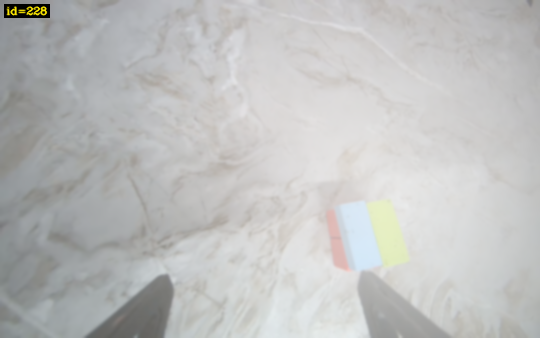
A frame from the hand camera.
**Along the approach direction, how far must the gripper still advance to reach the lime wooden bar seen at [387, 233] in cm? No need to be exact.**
9 centimetres

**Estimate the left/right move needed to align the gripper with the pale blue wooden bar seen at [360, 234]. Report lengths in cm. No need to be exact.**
Right 10 centimetres

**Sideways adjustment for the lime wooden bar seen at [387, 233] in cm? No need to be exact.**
Right 13 centimetres

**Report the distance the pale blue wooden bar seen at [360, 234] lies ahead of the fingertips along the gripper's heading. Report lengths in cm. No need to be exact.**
8 centimetres

